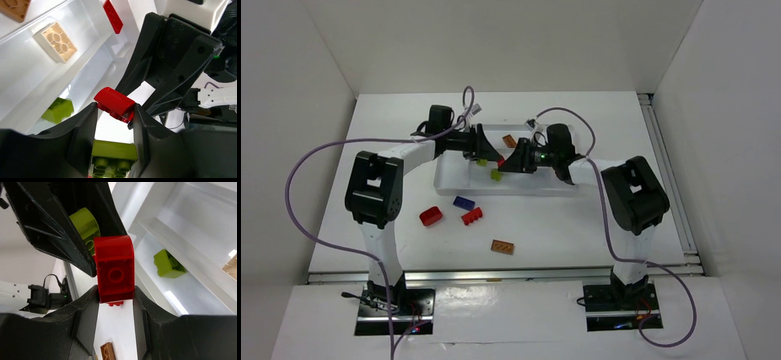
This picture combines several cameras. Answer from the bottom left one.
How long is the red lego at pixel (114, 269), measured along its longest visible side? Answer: 2.2 in.
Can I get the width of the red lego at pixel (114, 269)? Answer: 1.2 in.
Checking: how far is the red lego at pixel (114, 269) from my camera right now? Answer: 4.7 in.
